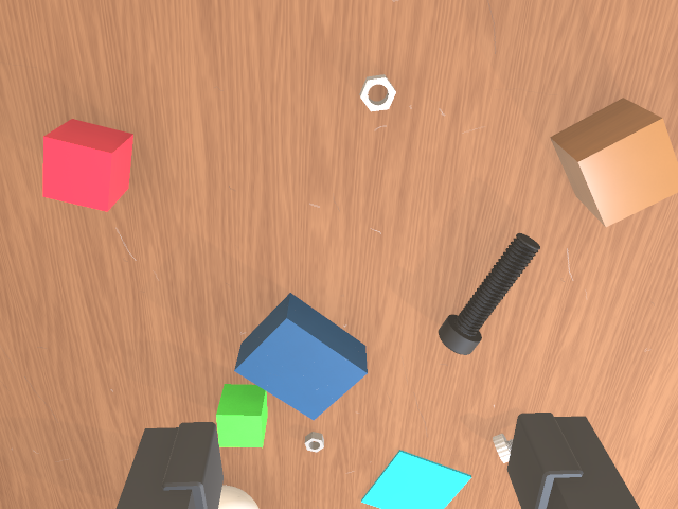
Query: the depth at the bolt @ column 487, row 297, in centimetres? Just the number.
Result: 33.1
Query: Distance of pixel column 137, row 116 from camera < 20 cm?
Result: Nope
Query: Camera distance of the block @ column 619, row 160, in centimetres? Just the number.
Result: 26.6
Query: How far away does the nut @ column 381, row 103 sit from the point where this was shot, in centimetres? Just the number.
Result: 28.7
